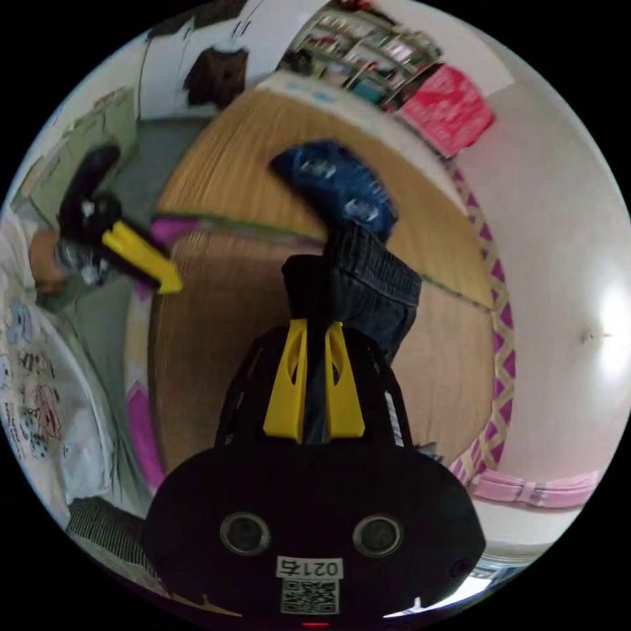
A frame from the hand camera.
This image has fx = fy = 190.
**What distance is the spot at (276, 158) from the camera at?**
About 13.8 inches

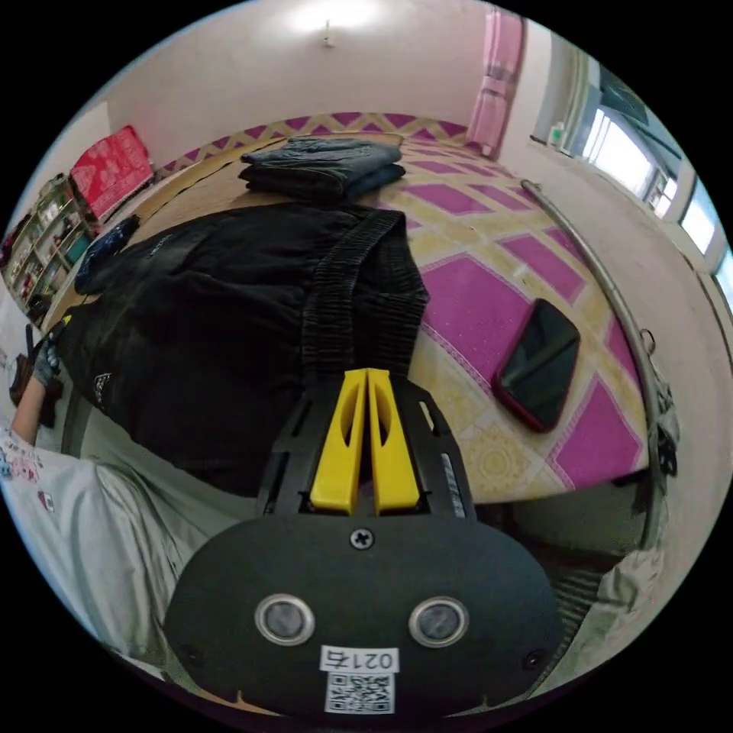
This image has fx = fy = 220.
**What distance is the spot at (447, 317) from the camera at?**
About 9.8 inches

